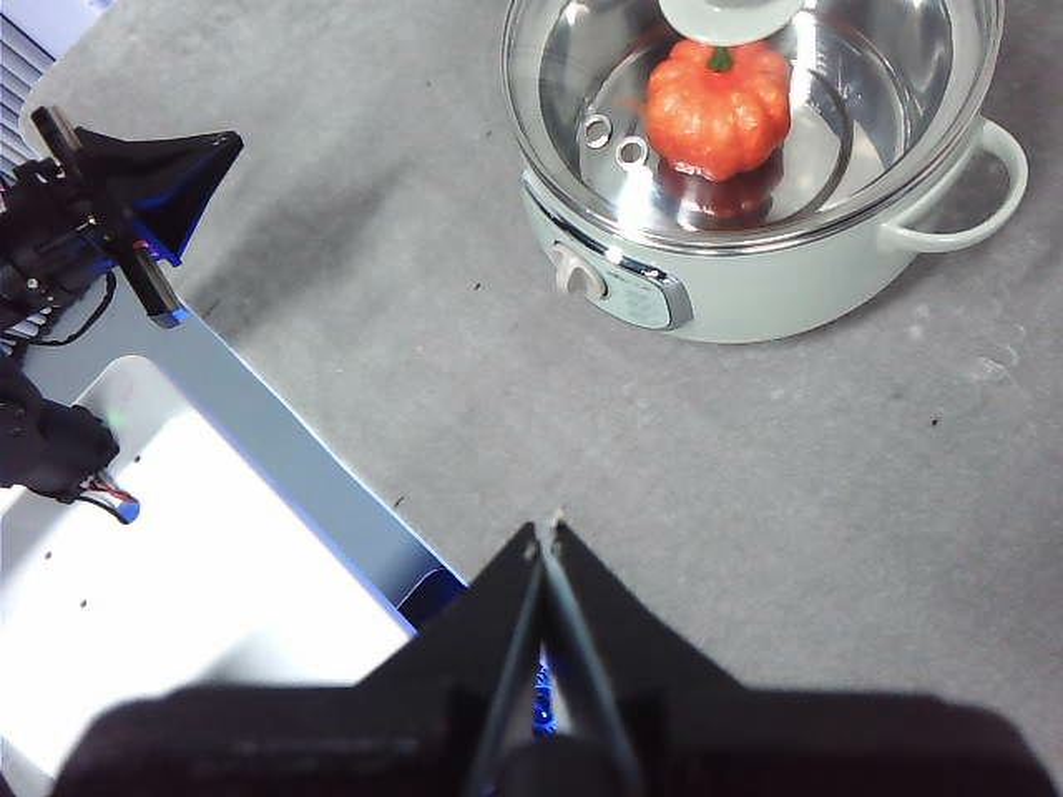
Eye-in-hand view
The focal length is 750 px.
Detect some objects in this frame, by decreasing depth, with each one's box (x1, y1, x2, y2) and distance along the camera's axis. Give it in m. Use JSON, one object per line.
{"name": "glass lid", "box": [503, 0, 1003, 251], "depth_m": 0.437}
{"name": "orange pumpkin", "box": [646, 40, 791, 181], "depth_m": 0.397}

